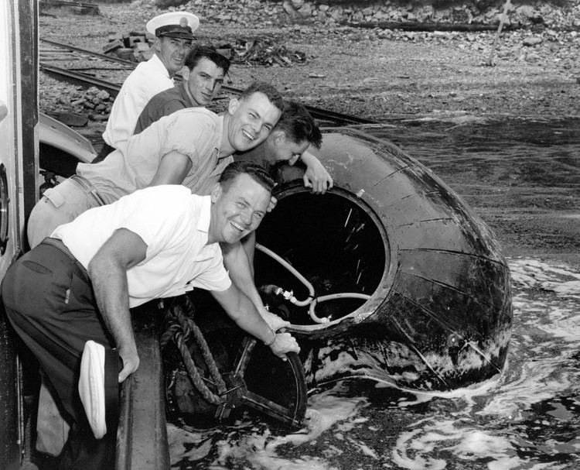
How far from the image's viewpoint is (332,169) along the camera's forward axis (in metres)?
4.53

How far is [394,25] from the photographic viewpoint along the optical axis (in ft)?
78.6

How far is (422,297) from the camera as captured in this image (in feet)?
13.8

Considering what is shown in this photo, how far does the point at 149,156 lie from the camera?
3926mm

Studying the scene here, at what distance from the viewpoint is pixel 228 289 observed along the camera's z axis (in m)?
3.75

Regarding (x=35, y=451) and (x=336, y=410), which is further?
(x=336, y=410)

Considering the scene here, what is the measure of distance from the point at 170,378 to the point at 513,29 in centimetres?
2132

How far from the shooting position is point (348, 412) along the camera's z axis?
4473 mm

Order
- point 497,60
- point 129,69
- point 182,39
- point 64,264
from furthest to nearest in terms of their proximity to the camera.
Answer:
point 497,60 → point 129,69 → point 182,39 → point 64,264

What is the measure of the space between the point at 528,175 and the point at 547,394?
5.92 metres

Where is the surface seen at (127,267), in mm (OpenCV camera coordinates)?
(-603, 120, 3092)

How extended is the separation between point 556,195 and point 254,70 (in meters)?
9.49

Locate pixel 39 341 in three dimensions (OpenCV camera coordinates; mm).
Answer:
(-984, 416, 3273)

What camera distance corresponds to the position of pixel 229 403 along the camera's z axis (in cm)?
420

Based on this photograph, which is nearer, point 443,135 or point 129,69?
point 443,135

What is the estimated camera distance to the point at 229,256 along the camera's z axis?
4.15 m

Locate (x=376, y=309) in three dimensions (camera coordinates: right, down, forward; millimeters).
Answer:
(438, 377, 4238)

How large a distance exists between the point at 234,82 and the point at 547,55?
28.7 feet

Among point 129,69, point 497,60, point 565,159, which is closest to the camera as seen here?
point 565,159

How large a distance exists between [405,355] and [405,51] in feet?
57.0

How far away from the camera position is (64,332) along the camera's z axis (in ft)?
10.7

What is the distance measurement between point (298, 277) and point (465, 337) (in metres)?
1.09
